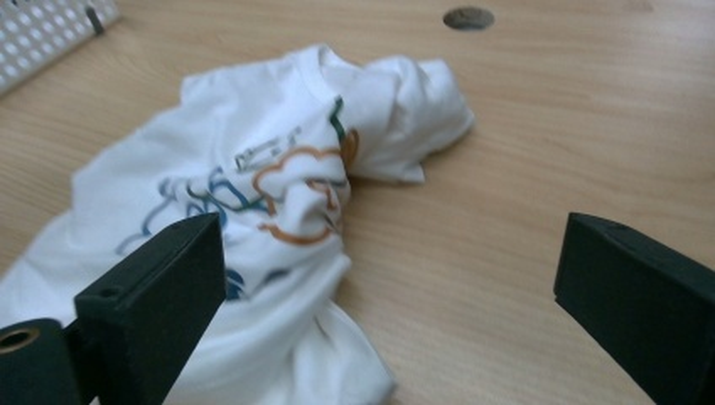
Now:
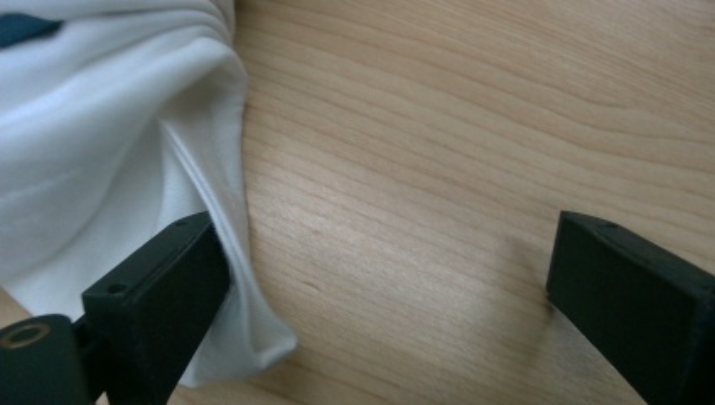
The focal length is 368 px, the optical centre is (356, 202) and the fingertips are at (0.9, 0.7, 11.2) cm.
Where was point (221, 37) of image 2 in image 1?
[342, 249]
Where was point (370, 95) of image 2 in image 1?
[421, 275]
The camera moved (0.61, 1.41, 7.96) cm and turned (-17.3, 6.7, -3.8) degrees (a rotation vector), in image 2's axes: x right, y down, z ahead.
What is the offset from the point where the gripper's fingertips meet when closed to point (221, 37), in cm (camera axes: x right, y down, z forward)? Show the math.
Same point in image 1: (342, 249)
Lens distortion: small
With the camera's turn undone = (342, 249) rotated by (17.3, -6.7, 3.8) degrees = (299, 134)
Disparity in y = 134 − 37 = 97 px
Pixels from centre = 134 − 202 = -68 px
Depth = (focal length × move down − pixels from centre × move ahead) ÷ disparity = (368 × 1.41 − (-68) × 7.96) ÷ 97 = (518.88 − (-541.28)) ÷ 97 = 1060.16 ÷ 97 = 10.9 cm
Right of the camera = (x − centre x) × depth ÷ focal length = (221 − 356) × 10.9 ÷ 368 = -4.0 cm
Down from the camera = (y − centre y) × depth ÷ focal length = (37 − 202) × 10.9 ÷ 368 = -4.9 cm
From the fingertips = (right, down, depth) − fingertips = (-4.0, -4.9, 10.9) − (0.9, 0.7, 11.2) = (-4.9, -5.6, -0.3) cm
Would closing now pinch that exact spot? no
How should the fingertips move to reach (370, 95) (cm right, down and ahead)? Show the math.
Same point in image 1: (421, 275)
Lens distortion: small
With the camera's turn undone = (421, 275) rotated by (17.3, -6.7, 3.8) degrees = (375, 165)
Disparity in y = 165 − 95 = 70 px
Pixels from centre = 165 − 202 = -37 px
Depth = (focal length × move down − pixels from centre × move ahead) ÷ disparity = (368 × 1.41 − (-37) × 7.96) ÷ 70 = (518.88 − (-294.52)) ÷ 70 = 813.4 ÷ 70 = 11.6 cm
Right of the camera = (x − centre x) × depth ÷ focal length = (370 − 356) × 11.6 ÷ 368 = 0.4 cm
Down from the camera = (y − centre y) × depth ÷ focal length = (95 − 202) × 11.6 ÷ 368 = -3.4 cm
From the fingertips = (right, down, depth) − fingertips = (0.4, -3.4, 11.6) − (0.9, 0.7, 11.2) = (-0.5, -4.1, 0.4) cm
Would closing now pinch that exact spot? no
